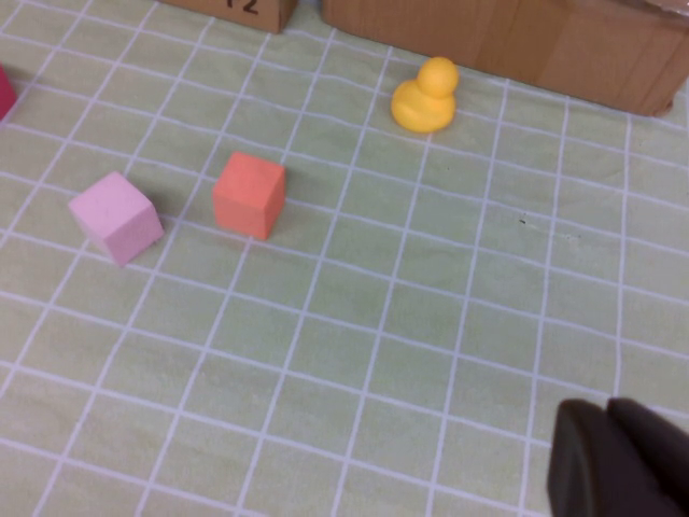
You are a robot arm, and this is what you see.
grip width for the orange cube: 4.7 centimetres
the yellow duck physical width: 5.3 centimetres
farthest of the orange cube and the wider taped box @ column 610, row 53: the wider taped box
